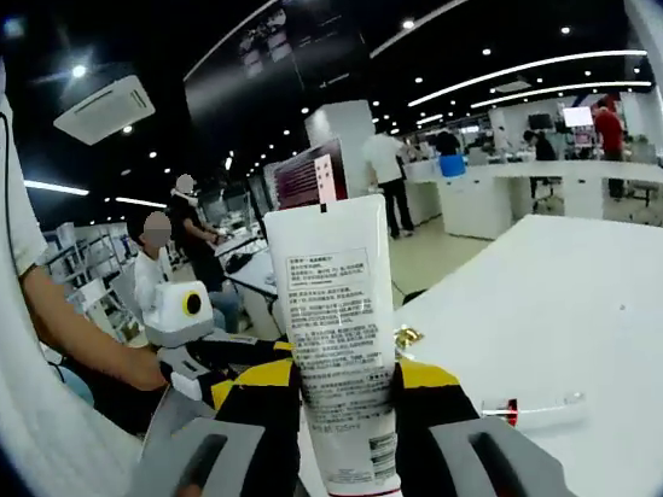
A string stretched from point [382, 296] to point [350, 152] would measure 489.1 centimetres.
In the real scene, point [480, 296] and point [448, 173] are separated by 269.8 centimetres, point to point.
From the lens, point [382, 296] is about 9.9 centimetres away.
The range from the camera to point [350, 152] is 461.5 centimetres.
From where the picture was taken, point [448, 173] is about 276.4 centimetres away.
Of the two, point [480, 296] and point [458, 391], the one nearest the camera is point [458, 391].
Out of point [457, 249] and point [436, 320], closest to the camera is point [436, 320].
